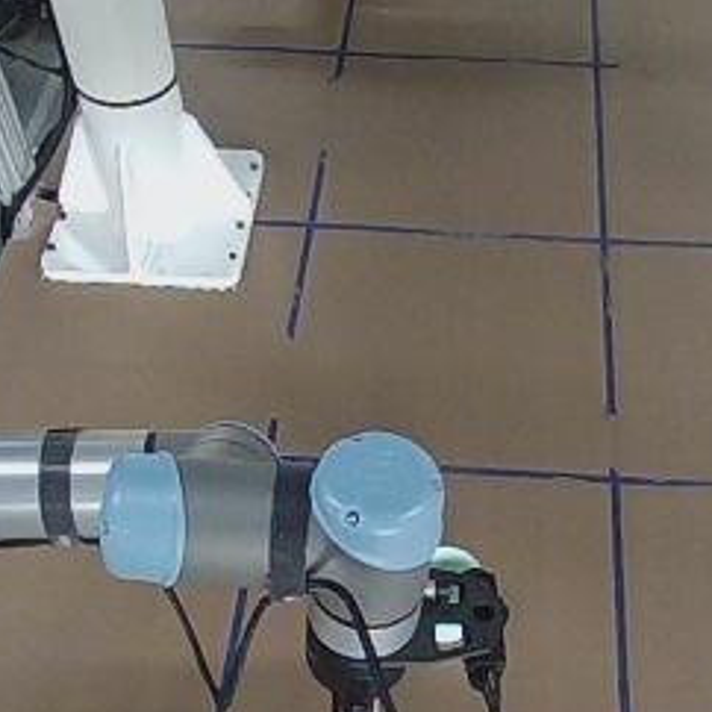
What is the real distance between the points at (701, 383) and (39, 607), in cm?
80.9
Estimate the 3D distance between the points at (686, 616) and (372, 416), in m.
0.43
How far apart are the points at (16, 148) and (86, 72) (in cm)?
20.6
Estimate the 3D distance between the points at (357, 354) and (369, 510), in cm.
78.1
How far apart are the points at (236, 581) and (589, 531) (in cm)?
64.6
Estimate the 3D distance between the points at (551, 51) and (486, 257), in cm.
48.9
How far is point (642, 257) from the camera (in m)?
1.45
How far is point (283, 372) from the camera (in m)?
1.33
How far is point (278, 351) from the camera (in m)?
1.35
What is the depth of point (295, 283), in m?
1.42
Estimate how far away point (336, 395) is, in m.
1.31
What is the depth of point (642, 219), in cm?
150.1
